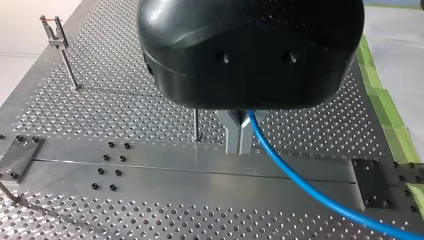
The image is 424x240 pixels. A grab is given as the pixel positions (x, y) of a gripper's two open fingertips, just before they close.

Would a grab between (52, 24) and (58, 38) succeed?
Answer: Yes

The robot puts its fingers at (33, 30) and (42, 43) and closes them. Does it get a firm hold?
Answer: No

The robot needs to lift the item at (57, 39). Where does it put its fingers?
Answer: [[40, 34], [66, 26]]

